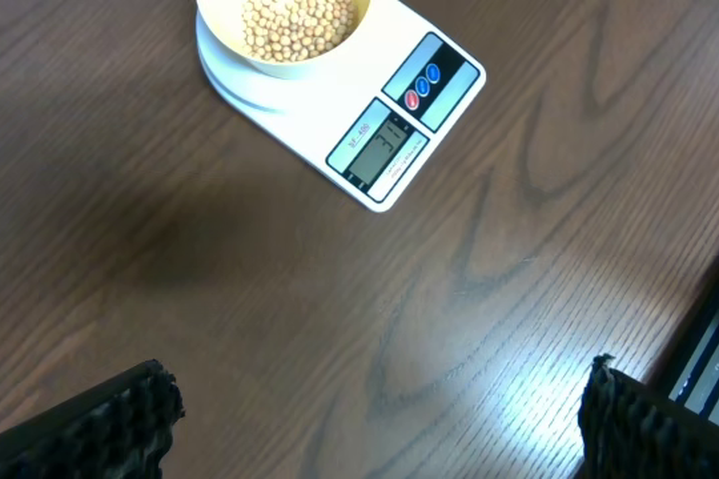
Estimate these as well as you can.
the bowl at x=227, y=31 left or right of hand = left
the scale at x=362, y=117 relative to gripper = 0.02m to the left, 0.01m up, 0.28m forward
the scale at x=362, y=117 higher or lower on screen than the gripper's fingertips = higher
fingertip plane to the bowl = 0.26m
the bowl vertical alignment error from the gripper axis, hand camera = 0.07m up
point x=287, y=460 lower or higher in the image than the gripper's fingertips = lower
